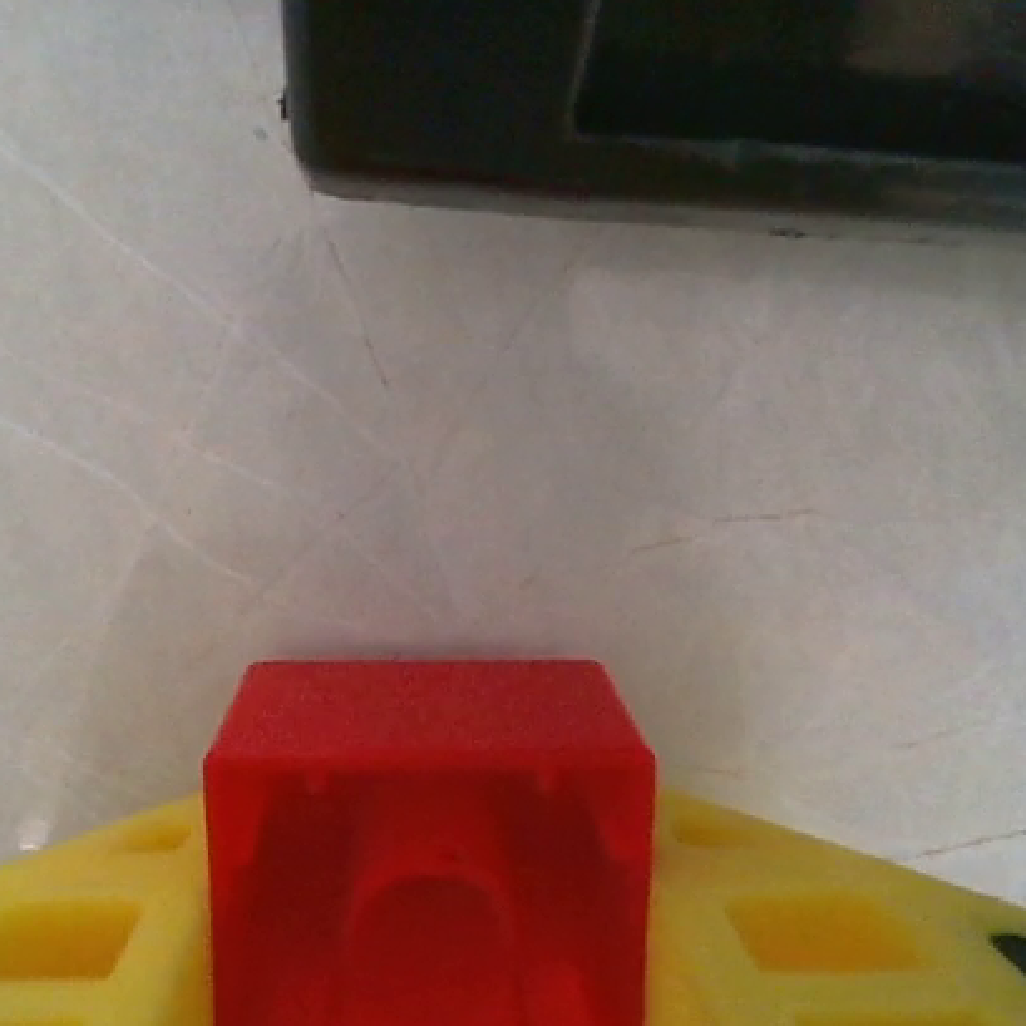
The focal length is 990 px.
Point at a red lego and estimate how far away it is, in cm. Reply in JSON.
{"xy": [430, 826], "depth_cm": 7.0}
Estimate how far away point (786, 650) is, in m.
0.092
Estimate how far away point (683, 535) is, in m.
0.090
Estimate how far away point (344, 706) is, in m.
0.079
